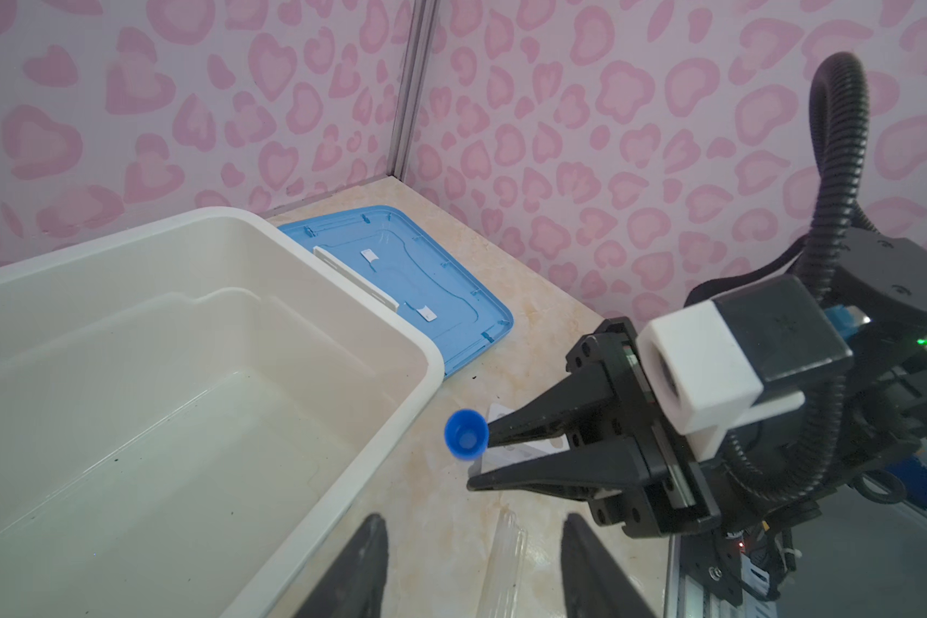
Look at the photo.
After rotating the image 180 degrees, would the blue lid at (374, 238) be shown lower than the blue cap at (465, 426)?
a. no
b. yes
b
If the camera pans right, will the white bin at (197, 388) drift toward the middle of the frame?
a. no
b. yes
a
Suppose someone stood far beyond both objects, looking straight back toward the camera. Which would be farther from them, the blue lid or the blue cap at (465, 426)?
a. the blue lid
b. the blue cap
b
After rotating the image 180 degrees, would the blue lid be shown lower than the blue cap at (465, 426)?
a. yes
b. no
a
